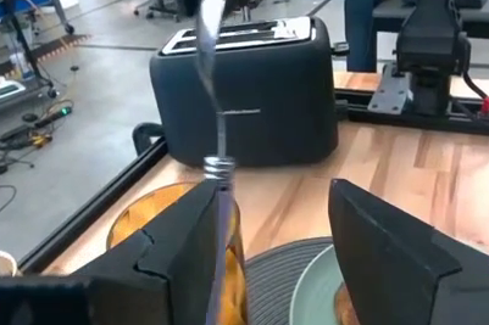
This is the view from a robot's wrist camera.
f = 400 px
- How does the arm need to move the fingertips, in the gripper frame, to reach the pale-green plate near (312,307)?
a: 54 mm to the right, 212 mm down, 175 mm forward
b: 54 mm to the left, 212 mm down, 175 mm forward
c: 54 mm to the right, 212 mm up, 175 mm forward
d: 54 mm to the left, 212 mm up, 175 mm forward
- a: 54 mm to the right, 212 mm down, 175 mm forward
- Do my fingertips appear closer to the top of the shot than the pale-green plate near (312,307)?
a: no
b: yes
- b: yes
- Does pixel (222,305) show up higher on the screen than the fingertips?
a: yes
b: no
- b: no
